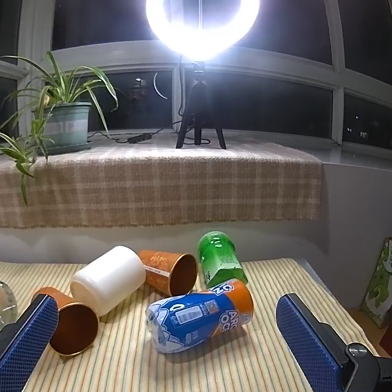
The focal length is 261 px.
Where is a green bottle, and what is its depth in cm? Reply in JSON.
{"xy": [221, 258], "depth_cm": 38.5}
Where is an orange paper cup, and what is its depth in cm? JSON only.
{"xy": [71, 326], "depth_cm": 28.8}
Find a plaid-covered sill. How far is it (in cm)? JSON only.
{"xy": [130, 189], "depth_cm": 46.6}
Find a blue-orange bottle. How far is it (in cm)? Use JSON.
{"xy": [200, 315], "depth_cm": 27.3}
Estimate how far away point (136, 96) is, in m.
1.12
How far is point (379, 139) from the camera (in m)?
1.19
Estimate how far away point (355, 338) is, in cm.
25.9
